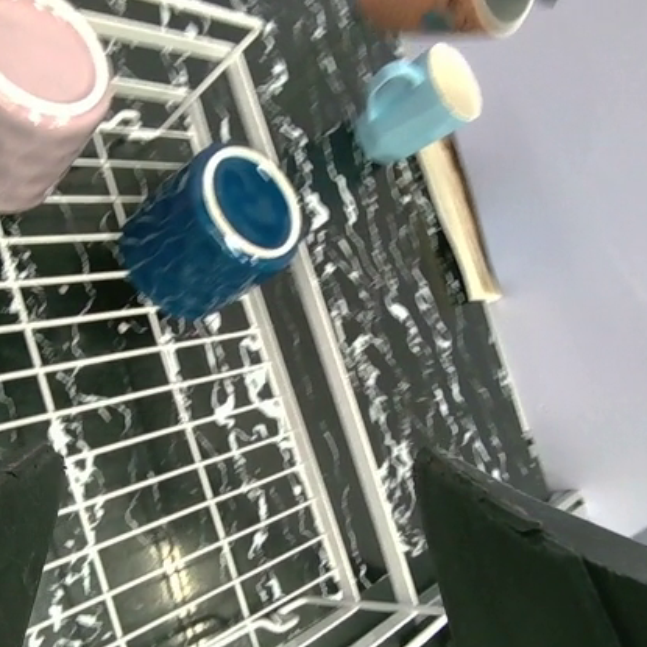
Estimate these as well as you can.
Turn this photo upside down. Is the mauve cup at pixel (x=5, y=97) then to the left or right of the gripper? right
Where should a text box go to avoid covering the dark blue cup at pixel (x=220, y=226), left or right? right
If the image is cropped to the columns between its left edge and the mauve cup at pixel (x=5, y=97)'s center, is the dark blue cup at pixel (x=220, y=226)'s center inside the crop? no
